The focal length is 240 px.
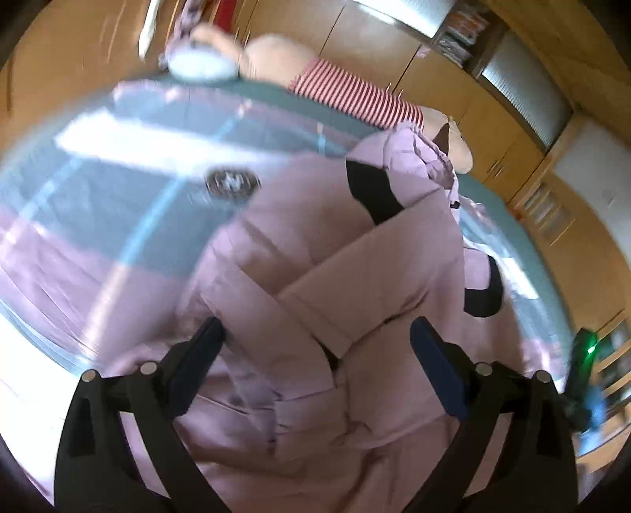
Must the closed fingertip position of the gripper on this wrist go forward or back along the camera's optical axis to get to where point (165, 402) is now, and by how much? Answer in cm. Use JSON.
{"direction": "back", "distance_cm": 7.6}

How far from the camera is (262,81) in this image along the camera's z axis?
684 millimetres

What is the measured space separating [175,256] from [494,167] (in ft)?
5.010

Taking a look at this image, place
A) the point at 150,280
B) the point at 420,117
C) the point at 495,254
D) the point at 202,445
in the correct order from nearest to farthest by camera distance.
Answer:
the point at 202,445, the point at 150,280, the point at 495,254, the point at 420,117

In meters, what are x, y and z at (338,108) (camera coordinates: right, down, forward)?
(0.083, -0.517, 0.771)

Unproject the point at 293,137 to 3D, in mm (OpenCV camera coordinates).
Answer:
(-48, -246, 485)

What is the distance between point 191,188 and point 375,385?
30.3 cm

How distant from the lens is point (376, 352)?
16.5 centimetres

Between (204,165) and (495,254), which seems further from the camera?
(495,254)

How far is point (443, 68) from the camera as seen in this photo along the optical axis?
2.500 ft

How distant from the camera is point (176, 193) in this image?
10.57 inches

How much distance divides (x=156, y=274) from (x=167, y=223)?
6.7 cm

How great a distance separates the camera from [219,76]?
21.67 inches

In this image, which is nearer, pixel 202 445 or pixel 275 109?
pixel 202 445

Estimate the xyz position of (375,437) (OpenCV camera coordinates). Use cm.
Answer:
(4.4, 13.9, 13.7)

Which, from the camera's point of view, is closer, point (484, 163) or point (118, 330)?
point (118, 330)

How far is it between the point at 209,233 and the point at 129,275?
0.102 meters

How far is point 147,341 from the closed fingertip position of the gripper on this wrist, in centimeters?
14.8

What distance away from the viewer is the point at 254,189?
326mm

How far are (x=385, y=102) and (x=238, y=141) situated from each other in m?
0.657

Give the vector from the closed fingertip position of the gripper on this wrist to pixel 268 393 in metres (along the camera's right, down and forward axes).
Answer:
(-0.031, 0.058, 0.007)

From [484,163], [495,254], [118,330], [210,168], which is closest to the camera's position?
[118,330]

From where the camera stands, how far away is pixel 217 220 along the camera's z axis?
10.55 inches

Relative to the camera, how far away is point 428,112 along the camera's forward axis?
0.796m

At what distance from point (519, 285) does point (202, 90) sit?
3.415 feet

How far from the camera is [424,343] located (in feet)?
0.308

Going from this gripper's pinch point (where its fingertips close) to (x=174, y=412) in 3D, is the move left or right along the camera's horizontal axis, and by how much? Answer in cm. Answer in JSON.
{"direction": "left", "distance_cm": 4.6}
